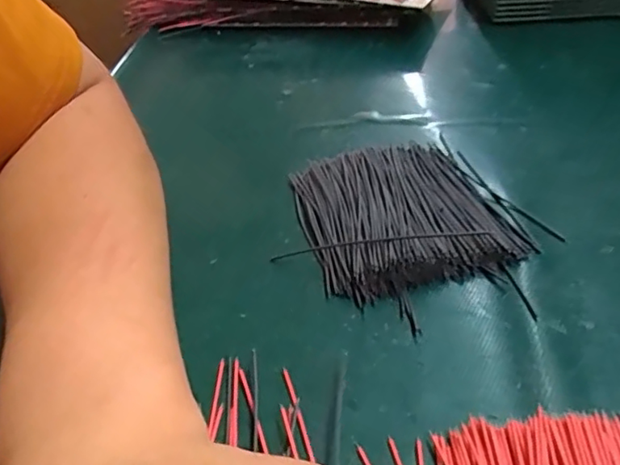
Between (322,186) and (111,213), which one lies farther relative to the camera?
(322,186)

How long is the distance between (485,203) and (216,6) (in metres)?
0.436

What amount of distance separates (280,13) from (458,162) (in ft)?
1.189

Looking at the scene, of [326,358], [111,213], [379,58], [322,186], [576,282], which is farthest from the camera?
[379,58]

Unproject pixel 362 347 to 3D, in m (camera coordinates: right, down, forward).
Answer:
(0.023, 0.051, 0.260)

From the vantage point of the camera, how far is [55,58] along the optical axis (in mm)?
255

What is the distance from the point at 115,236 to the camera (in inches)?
8.90

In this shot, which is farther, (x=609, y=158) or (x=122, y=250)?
(x=609, y=158)

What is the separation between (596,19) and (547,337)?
476 millimetres

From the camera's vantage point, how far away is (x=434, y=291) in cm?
28.9

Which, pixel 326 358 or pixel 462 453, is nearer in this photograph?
pixel 462 453

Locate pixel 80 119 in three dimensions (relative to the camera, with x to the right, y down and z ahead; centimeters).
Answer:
(-10.3, -5.1, 26.1)

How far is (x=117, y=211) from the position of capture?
23.7cm

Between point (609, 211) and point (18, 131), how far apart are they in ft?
1.003

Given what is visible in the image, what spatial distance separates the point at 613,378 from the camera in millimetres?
238

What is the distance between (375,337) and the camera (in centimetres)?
26.4

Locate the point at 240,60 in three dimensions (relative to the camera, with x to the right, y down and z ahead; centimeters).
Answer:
(-7.0, -17.2, 58.1)

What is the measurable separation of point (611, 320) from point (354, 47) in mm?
418

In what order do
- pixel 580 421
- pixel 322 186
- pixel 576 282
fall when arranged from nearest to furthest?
1. pixel 580 421
2. pixel 576 282
3. pixel 322 186

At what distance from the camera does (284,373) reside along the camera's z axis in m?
0.252

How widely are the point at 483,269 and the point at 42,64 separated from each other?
22.7 centimetres

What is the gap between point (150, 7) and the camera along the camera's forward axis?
664 mm

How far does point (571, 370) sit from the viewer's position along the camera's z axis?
9.55 inches
